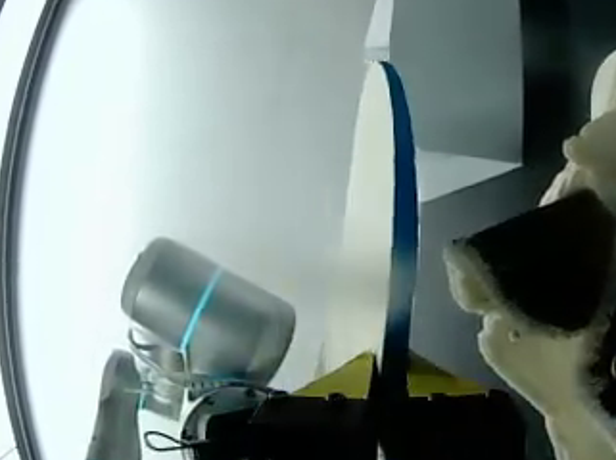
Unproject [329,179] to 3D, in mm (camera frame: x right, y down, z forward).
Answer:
(85, -209, 1661)

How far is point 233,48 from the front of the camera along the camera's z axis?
1678 millimetres

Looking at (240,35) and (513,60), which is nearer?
(513,60)

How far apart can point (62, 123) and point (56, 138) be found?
0.079m

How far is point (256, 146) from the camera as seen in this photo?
1.670m

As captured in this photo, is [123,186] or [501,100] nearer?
[501,100]

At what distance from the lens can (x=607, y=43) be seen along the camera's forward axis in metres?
0.205

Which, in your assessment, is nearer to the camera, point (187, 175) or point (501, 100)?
point (501, 100)

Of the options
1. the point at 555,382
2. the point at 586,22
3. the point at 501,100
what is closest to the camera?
the point at 555,382

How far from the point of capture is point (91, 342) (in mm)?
1713

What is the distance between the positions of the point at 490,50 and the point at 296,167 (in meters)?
1.342

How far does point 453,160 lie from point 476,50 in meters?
0.114

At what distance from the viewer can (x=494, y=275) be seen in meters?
0.121

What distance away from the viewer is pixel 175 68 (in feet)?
5.537

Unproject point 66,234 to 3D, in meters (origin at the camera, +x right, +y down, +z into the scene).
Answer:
(-1.187, 0.036, 1.717)

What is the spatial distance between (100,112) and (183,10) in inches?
24.25

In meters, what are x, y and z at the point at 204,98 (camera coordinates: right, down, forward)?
(-0.472, -0.562, 1.681)

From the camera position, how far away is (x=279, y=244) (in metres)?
1.665

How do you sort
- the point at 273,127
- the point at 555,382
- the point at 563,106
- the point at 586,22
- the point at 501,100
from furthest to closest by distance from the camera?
1. the point at 273,127
2. the point at 501,100
3. the point at 563,106
4. the point at 586,22
5. the point at 555,382

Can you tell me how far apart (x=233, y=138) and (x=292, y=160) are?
10.76 inches

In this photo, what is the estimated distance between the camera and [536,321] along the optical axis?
0.106 m

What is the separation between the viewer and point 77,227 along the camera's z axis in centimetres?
171.2

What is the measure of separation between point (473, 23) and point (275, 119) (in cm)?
138.2
